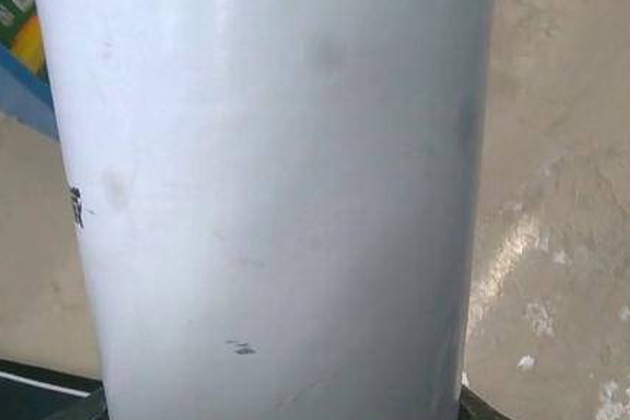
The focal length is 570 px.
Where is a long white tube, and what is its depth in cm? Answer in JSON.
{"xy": [267, 83], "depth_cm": 6.2}
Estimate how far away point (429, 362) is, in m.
0.083
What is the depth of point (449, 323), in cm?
8.4
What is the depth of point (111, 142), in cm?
6.9
